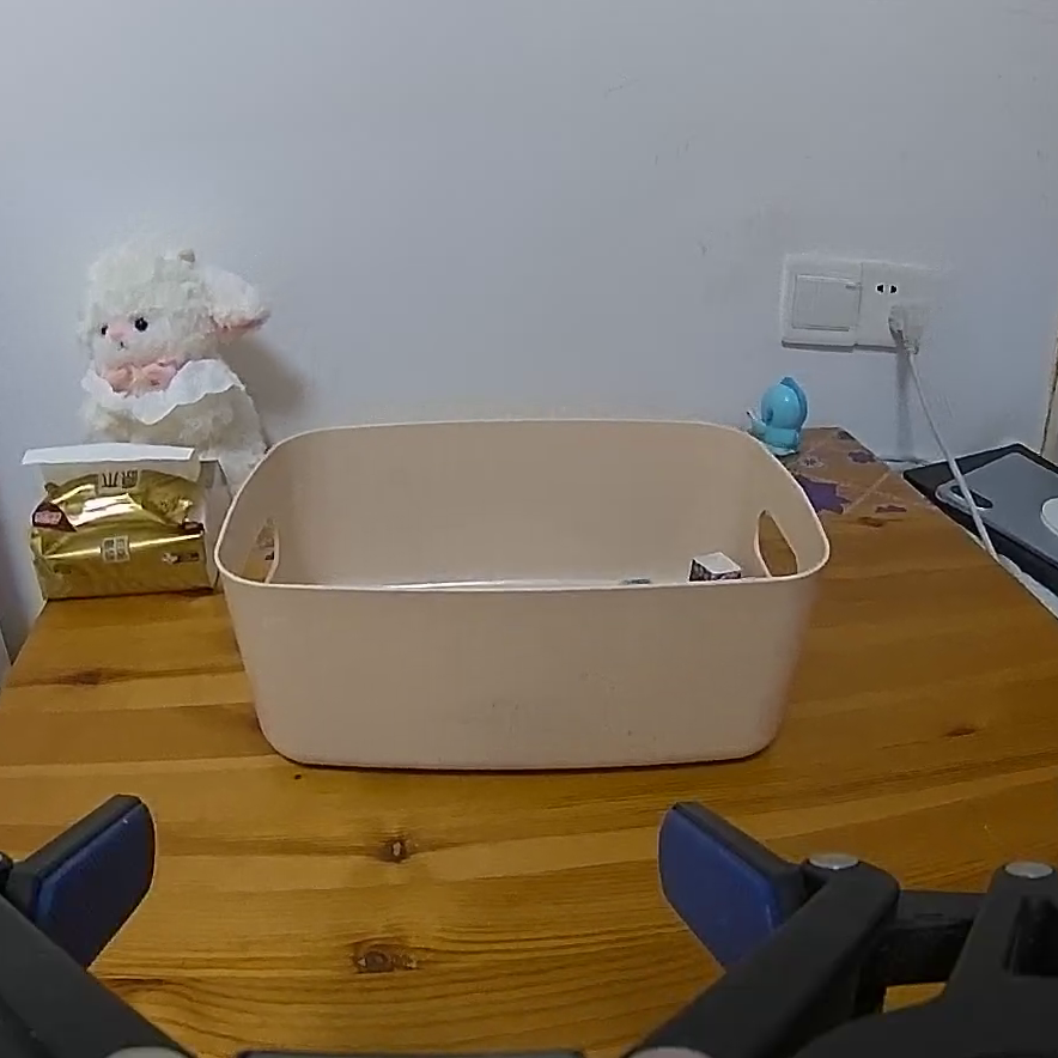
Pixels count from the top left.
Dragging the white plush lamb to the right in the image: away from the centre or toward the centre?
toward the centre
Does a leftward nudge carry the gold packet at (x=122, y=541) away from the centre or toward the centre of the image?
away from the centre
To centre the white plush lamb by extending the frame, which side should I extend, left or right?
left
